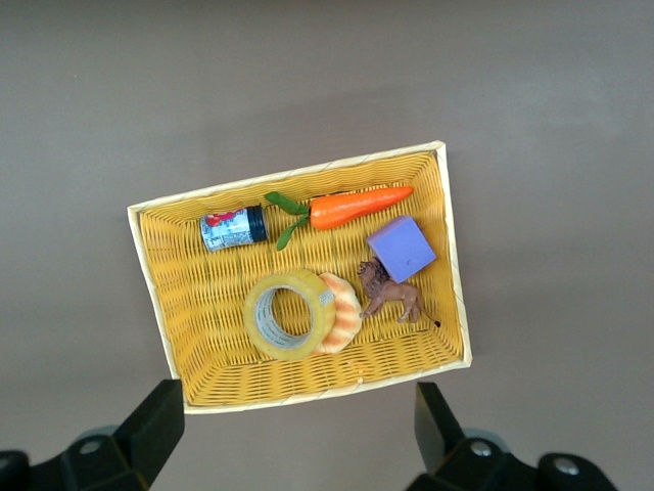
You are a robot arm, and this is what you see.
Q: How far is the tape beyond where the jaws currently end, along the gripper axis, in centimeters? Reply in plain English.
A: The tape is 32.4 cm ahead.
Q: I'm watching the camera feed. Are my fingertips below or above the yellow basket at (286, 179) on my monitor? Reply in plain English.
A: The fingertips appear below the yellow basket at (286, 179) in the frame.
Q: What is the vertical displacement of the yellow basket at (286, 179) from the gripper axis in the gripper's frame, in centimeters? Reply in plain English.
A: Approximately 10.4 cm up.
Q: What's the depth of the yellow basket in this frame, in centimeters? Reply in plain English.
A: Close to 47.8 cm.
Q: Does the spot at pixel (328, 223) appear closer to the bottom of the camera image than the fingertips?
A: No.
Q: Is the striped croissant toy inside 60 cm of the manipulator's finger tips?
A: yes
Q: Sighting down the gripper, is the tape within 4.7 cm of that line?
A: no
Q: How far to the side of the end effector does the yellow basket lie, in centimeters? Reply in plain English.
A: Just about 3.8 cm left.
